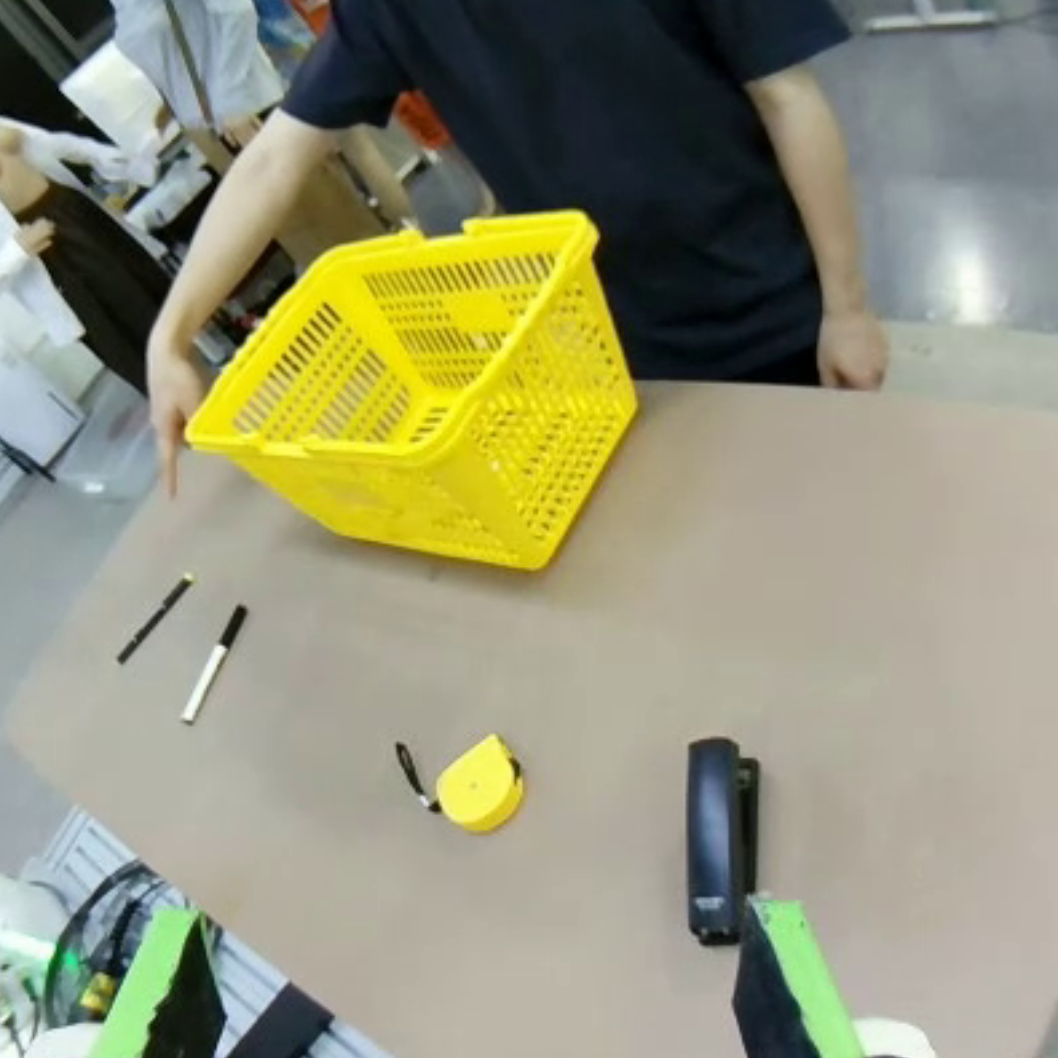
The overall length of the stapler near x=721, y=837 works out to 12.0 centimetres.
